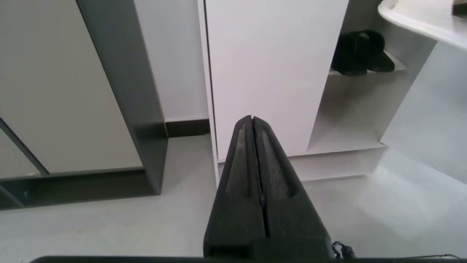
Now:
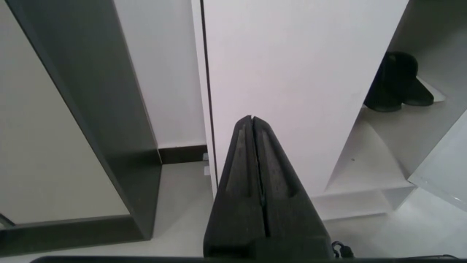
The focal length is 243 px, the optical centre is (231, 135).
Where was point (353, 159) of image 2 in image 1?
[335, 126]
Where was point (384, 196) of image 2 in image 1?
[362, 160]
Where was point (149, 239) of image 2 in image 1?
[158, 194]
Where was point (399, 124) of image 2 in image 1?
[373, 95]
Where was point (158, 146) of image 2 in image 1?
[165, 120]
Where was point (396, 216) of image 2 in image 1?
[374, 177]
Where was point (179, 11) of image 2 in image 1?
out of view
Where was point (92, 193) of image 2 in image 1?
[114, 144]
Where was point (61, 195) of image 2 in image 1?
[89, 144]
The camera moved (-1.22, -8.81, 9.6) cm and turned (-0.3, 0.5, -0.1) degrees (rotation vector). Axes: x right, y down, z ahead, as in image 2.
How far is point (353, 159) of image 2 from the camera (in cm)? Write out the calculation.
Same point in image 1: (335, 126)
Lens distortion: small
Corrected for the turn = (335, 126) rotated by (0.3, -0.5, 0.1) degrees = (333, 125)
Shift in y = 125 - 159 = -34 px
Pixels from centre = 125 - 135 = -10 px
Depth = (focal length * move down - pixels from centre * move ahead) / shift = (243 * (-8.81) - (-10) * 9.6) / (-34) = (-2140.83 - (-96)) / (-34) = -2044.83 / (-34) = 60.1 cm
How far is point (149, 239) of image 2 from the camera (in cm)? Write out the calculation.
Same point in image 1: (158, 194)
Lens distortion: small
Corrected for the turn = (158, 194) rotated by (0.3, -0.5, 0.1) degrees = (156, 193)
Shift in y = 193 - 239 = -46 px
Pixels from centre = 193 - 135 = 58 px
Depth = (focal length * move down - pixels from centre * move ahead) / shift = (243 * (-8.81) - 58 * 9.6) / (-46) = (-2140.83 - 556.8) / (-46) = -2697.63 / (-46) = 58.6 cm
